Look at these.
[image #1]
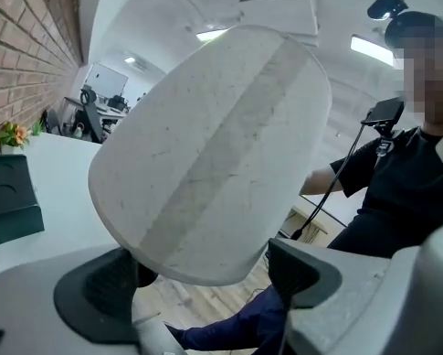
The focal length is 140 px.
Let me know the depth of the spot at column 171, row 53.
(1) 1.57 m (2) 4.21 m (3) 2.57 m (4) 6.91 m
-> (3)
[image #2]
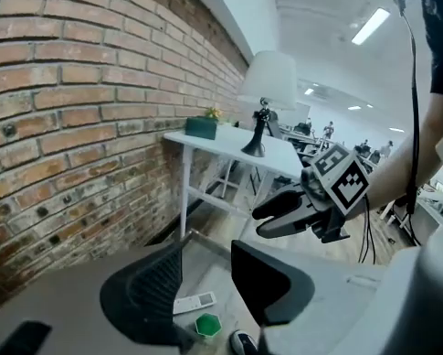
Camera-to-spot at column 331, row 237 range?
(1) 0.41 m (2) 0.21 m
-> (2)
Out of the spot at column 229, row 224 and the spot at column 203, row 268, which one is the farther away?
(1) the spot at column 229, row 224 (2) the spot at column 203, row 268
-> (1)
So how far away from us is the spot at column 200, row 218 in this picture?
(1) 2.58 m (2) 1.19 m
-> (2)
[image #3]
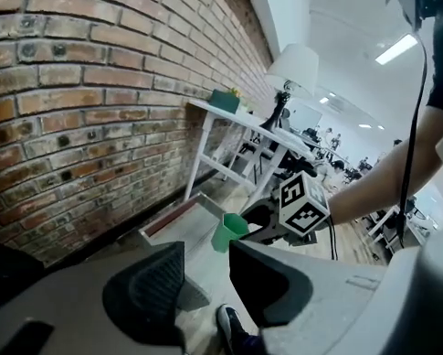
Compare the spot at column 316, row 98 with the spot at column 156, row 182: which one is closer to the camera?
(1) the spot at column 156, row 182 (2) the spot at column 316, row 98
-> (1)
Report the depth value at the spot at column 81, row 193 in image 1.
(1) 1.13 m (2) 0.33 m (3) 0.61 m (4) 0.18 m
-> (2)
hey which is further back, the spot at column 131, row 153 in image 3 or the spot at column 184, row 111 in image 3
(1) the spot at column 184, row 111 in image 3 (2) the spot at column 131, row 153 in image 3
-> (1)
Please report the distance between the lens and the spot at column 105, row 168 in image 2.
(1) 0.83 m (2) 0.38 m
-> (2)
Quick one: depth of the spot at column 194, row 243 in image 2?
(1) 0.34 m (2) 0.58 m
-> (2)
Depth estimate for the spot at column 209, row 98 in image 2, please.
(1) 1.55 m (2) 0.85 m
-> (2)
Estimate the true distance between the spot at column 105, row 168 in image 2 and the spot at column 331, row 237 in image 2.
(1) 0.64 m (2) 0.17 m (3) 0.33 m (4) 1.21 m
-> (1)
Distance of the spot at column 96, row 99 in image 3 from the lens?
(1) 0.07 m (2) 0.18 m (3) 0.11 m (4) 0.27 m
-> (4)
